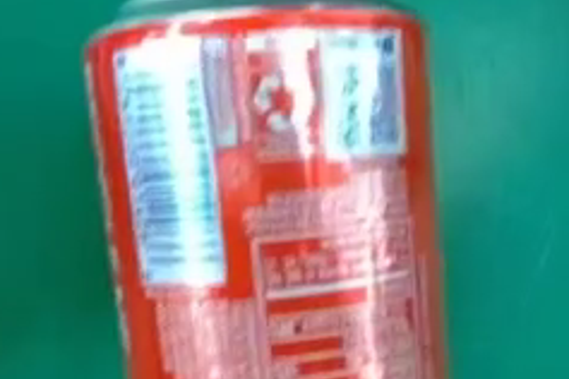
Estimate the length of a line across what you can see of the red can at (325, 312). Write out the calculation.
Physical span ≈ 5.2 cm
Edges: (123, 325), (439, 305)
Apparent span = √((439 - 123)² + (325 - 305)²) = 317 px
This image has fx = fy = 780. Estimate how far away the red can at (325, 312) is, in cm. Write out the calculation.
Distance = focal length · physical span / apparent span = 780 · 5.2 / 317 = 12.8 cm
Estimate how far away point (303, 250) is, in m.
0.117
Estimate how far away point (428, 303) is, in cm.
13.1
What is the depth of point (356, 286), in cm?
12.1
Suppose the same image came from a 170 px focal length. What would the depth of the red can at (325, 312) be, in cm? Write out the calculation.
Distance = focal length · physical span / apparent span = 170 · 5.2 / 317 = 2.8 cm
